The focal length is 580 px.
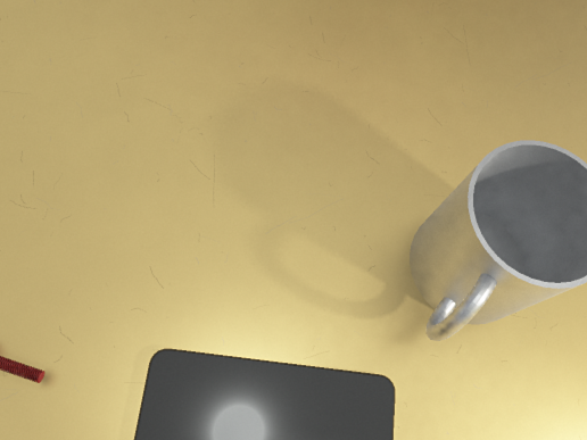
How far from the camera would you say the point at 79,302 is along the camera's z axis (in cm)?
38.6

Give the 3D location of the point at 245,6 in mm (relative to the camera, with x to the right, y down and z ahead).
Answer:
(-40, -178, 483)

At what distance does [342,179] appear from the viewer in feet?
1.436

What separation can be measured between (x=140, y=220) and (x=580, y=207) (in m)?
0.290

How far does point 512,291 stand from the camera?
1.067ft

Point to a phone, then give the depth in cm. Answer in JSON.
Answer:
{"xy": [262, 424], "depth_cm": 36.4}

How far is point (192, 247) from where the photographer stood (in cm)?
40.7

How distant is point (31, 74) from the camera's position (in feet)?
1.441

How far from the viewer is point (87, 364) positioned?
0.373 metres

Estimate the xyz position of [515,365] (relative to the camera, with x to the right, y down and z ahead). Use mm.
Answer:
(155, 102, 403)

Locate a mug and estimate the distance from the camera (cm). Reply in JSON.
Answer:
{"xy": [523, 226], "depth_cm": 41.4}

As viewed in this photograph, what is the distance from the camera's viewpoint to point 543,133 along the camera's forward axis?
47.2 centimetres

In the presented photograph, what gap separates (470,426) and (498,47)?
315 millimetres

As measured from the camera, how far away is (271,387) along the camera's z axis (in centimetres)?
37.2
